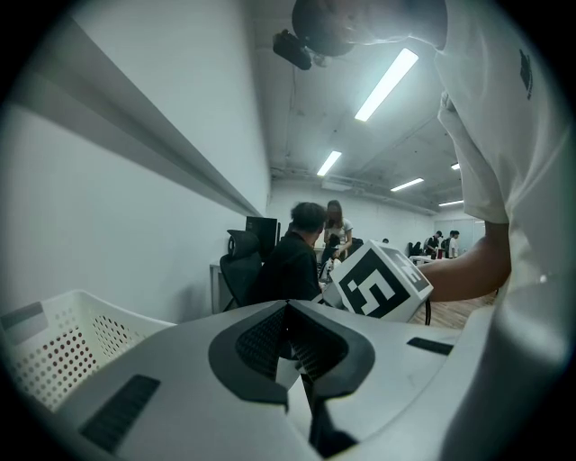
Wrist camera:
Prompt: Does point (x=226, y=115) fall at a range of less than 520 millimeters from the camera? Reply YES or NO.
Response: NO.

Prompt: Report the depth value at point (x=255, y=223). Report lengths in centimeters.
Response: Approximately 150.4 centimeters.

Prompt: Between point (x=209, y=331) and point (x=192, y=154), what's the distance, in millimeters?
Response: Approximately 891 millimeters.

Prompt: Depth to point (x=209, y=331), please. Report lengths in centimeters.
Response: Approximately 5.5 centimeters.

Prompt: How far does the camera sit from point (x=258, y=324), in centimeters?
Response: Approximately 7.2 centimeters.

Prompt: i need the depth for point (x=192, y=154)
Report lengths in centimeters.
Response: Approximately 60.9 centimeters.

